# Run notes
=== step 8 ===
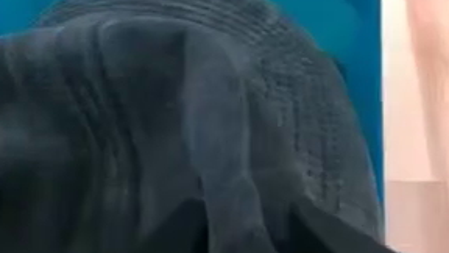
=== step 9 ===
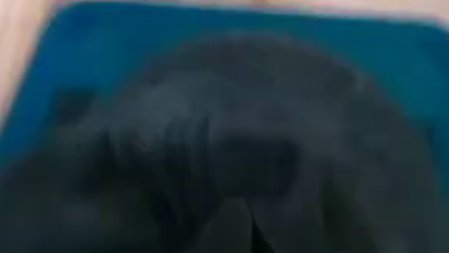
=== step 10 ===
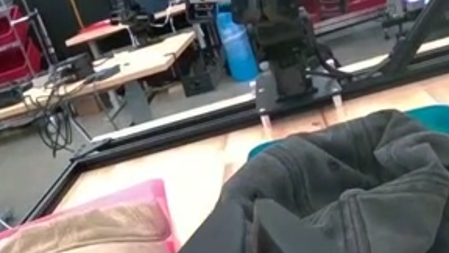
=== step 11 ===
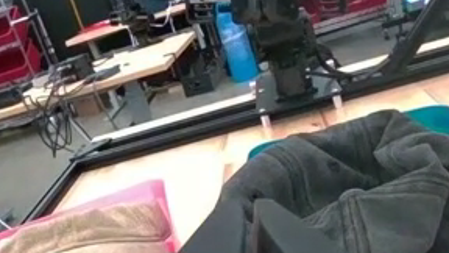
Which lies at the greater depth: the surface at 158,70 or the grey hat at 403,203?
surface at 158,70

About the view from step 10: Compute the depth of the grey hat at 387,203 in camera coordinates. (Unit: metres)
0.269

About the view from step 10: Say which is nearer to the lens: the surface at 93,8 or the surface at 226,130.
surface at 226,130

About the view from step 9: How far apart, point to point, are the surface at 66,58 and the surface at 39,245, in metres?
0.107

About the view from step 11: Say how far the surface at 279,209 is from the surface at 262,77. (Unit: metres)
0.785

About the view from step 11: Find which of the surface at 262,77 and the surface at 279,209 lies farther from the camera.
surface at 262,77

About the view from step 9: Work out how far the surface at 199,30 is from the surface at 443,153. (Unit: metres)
0.119

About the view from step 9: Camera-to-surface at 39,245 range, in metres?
0.161

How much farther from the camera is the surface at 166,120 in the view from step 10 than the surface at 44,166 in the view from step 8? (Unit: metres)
0.783

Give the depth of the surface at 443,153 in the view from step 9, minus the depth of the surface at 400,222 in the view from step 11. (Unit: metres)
-0.051

